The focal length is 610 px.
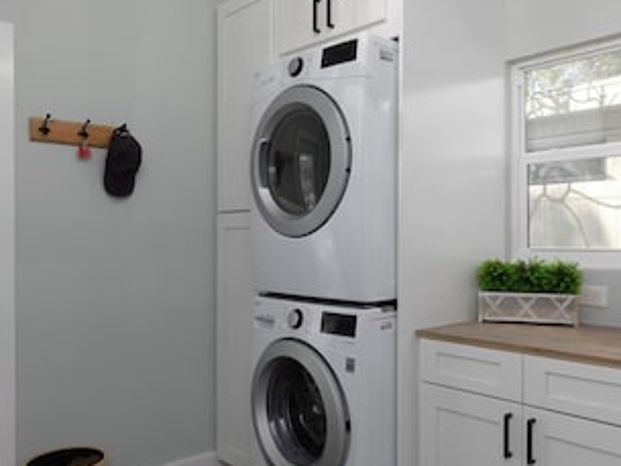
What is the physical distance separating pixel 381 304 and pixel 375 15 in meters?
1.06

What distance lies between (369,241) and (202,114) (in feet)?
4.39

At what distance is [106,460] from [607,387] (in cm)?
192

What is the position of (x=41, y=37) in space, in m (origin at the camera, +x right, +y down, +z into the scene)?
(-1.10, -0.80, 2.52)

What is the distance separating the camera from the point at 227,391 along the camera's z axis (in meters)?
2.98

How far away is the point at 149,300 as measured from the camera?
283 centimetres

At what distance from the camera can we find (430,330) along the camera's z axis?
2.19m

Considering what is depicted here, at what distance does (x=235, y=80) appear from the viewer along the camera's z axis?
2.94 metres

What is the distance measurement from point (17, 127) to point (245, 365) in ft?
4.69

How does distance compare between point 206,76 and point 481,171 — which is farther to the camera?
point 206,76

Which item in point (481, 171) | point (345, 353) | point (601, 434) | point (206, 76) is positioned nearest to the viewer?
point (601, 434)

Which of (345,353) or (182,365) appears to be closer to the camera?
(345,353)

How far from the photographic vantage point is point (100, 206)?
2680mm

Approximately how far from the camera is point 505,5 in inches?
105

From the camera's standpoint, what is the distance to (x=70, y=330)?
102 inches

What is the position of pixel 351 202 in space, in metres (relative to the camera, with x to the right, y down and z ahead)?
(0.14, -0.11, 2.11)

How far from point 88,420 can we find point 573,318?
80.6 inches

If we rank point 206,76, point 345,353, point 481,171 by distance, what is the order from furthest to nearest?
point 206,76 > point 481,171 > point 345,353

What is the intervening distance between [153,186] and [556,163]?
5.91 feet

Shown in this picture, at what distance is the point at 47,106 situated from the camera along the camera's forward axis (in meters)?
2.53

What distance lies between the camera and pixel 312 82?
2.24m

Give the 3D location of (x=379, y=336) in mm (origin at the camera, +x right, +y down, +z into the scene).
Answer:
(240, 362, 2112)

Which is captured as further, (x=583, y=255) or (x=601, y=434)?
(x=583, y=255)
